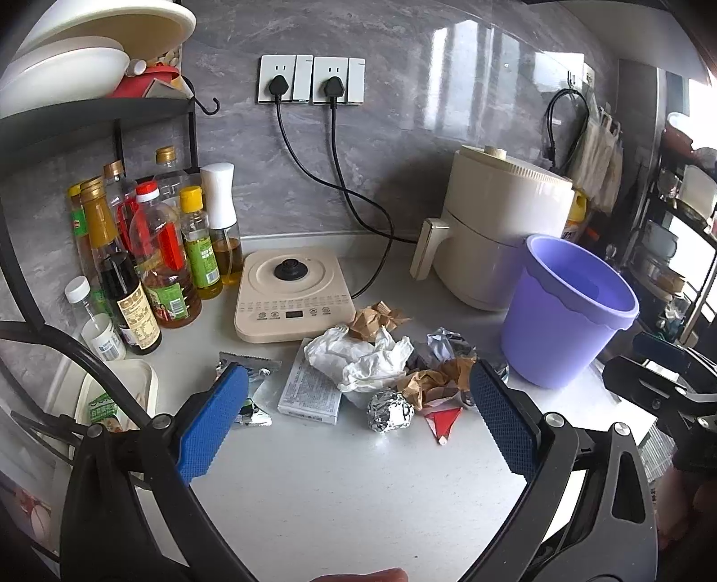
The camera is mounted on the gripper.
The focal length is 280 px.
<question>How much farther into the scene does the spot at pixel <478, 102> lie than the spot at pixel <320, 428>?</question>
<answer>159 mm</answer>
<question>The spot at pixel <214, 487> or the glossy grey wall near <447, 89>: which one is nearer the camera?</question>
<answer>The spot at pixel <214, 487></answer>
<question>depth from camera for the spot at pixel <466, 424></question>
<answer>282 mm</answer>
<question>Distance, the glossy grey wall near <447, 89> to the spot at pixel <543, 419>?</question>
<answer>559 mm</answer>
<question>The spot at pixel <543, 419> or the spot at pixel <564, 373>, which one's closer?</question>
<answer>The spot at pixel <543, 419></answer>
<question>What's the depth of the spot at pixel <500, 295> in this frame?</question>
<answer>420 mm</answer>
